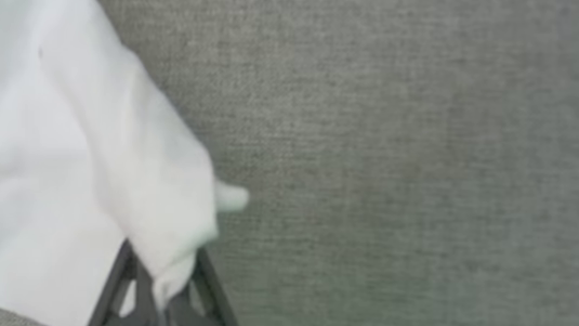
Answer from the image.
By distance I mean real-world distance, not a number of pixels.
Question: What's the straight distance from the spot at column 53, row 57 over to the spot at column 423, row 72?
Answer: 9.1 cm

Question: What's the straight distance from the spot at column 503, row 104 over to the spot at column 474, row 85?
Answer: 0.8 cm

Question: What's the straight distance from the spot at column 255, row 303 over to the spot at column 68, row 46?
Answer: 7.7 cm

